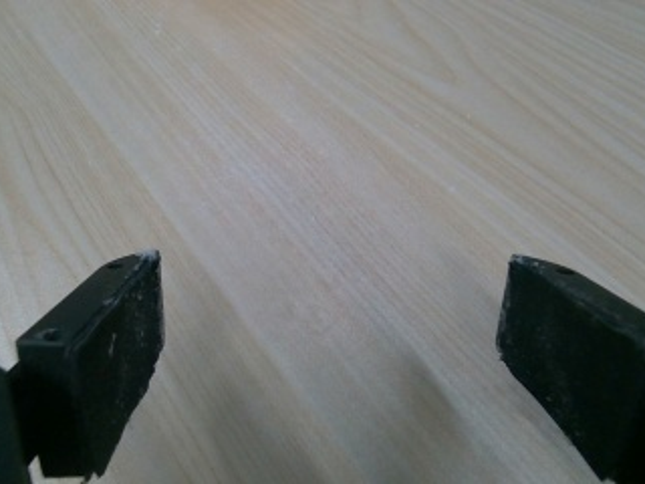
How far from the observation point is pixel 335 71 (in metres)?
0.185

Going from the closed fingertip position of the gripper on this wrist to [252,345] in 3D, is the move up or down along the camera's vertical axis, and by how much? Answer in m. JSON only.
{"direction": "down", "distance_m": 0.023}

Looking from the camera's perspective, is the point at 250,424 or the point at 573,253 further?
the point at 573,253

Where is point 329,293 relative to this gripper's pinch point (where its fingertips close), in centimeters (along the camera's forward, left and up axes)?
(2.0, -0.2, -0.9)

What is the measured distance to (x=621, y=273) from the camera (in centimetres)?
14.8

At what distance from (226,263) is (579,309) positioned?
92 millimetres

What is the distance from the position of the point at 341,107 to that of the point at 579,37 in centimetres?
12.7

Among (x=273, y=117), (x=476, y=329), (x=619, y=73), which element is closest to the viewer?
(x=476, y=329)

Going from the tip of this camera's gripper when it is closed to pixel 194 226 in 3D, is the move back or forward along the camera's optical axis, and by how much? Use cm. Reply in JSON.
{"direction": "forward", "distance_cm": 2.6}

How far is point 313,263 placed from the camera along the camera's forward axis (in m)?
0.137

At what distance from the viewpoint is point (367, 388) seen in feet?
0.392

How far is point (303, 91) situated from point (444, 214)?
0.075 metres

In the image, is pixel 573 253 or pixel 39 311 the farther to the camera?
pixel 573 253

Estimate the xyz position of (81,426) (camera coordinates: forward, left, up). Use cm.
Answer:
(5.9, 3.4, -2.6)

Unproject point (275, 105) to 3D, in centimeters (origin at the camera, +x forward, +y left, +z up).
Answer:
(17.1, 1.9, 5.3)

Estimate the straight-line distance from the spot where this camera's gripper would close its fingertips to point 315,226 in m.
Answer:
0.033

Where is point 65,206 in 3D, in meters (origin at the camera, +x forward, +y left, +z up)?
(0.137, 0.085, 0.012)

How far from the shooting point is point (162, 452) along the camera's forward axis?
105mm

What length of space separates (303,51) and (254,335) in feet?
0.423

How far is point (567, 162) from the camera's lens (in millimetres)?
171

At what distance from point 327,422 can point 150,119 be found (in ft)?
0.405

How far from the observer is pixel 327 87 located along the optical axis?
0.179m

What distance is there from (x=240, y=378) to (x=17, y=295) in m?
0.071

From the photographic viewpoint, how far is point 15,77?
165 millimetres

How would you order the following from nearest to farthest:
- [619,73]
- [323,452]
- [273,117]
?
[323,452], [273,117], [619,73]

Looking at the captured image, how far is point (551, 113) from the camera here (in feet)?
0.604

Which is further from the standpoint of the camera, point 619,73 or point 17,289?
point 619,73
